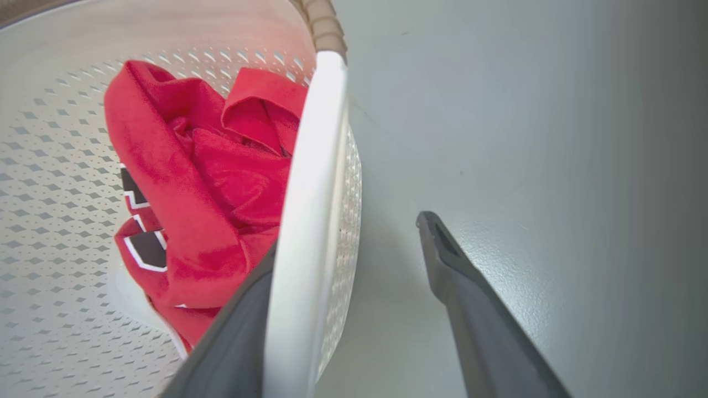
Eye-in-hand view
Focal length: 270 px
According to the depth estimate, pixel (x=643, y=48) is 0.20 meters from the camera.
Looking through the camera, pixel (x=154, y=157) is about 0.14 meters away.
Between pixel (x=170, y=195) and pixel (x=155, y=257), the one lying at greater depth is pixel (x=155, y=257).
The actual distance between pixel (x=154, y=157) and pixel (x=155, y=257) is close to 0.06 meters.
